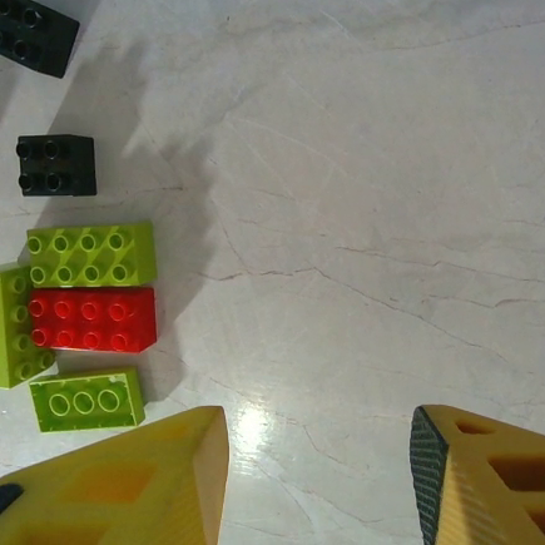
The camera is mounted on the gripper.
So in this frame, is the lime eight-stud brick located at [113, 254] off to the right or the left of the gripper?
left

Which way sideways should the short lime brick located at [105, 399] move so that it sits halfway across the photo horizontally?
right

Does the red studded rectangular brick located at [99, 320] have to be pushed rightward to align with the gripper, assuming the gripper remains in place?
Yes

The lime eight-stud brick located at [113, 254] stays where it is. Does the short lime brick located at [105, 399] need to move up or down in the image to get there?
up

